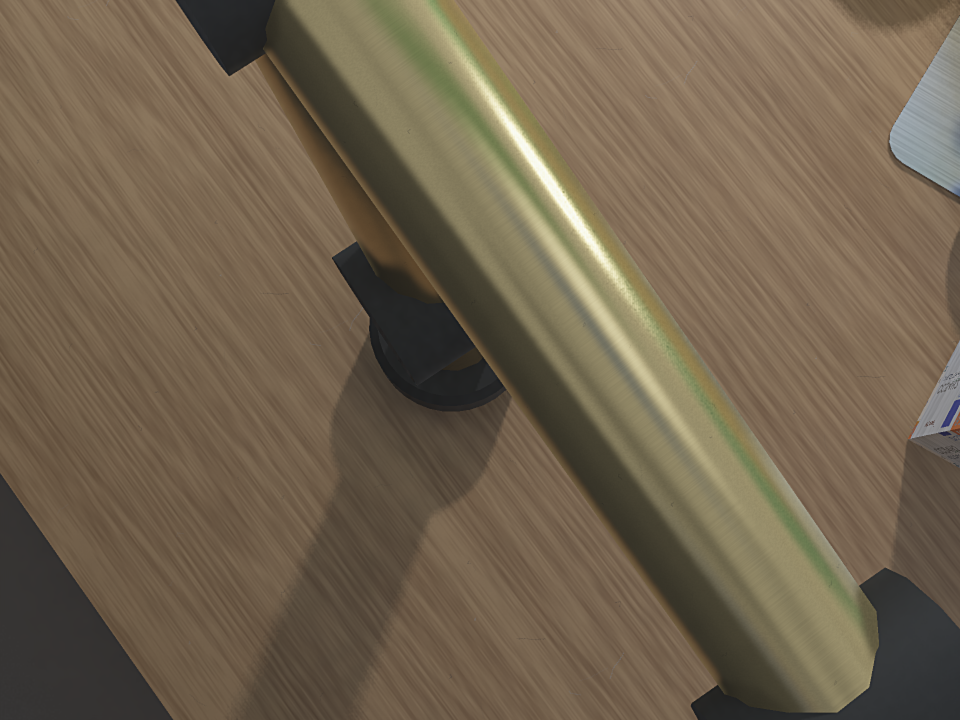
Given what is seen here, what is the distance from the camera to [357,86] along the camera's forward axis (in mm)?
269

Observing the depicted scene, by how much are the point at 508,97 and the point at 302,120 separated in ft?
0.238

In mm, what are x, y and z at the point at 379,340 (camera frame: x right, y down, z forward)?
(-43, -8, 548)

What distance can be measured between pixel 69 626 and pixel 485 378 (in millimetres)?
199

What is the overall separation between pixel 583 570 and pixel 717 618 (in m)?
0.285

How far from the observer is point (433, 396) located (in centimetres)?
54.6

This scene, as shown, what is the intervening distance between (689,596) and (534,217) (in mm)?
92

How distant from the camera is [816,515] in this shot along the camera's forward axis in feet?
1.880

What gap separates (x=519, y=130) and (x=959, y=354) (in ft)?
1.191

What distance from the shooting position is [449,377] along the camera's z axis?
0.546 metres

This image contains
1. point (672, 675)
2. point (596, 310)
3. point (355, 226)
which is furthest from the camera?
point (672, 675)

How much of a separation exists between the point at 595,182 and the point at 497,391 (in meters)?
0.115

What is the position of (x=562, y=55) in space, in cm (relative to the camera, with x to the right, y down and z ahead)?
(3.9, -14.3, 60.1)

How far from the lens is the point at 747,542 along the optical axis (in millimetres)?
282

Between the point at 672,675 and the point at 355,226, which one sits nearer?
the point at 355,226

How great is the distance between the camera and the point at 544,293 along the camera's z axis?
27.4 centimetres

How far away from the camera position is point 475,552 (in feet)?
1.872

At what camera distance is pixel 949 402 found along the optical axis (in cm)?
54.6

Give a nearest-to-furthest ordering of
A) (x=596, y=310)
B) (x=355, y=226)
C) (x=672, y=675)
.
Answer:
(x=596, y=310) < (x=355, y=226) < (x=672, y=675)

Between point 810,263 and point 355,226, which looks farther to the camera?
point 810,263

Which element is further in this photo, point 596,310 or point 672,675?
point 672,675

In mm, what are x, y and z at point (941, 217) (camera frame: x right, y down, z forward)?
(214, -66, 591)

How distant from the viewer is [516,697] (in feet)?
1.845
